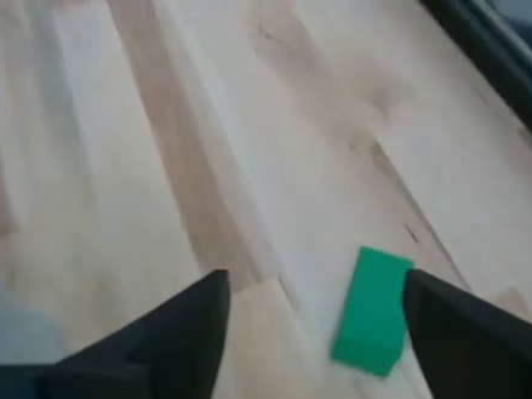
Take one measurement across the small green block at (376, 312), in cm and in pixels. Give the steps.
Real size ≈ 6.0 cm
Edges: (360, 369), (394, 255)
Size in pixels = √((394 − 360)² + (369 − 255)²) = 119 px
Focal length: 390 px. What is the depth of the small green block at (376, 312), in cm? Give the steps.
Distance from the camera = focal length × real size ÷ size in pixels = 390 × 6.0 ÷ 119 = 19.7 cm
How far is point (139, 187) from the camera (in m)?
0.240
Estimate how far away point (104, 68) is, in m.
0.284
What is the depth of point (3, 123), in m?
0.265
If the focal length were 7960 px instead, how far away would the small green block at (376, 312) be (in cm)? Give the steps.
Distance from the camera = focal length × real size ÷ size in pixels = 7960 × 6.0 ÷ 119 = 401.3 cm
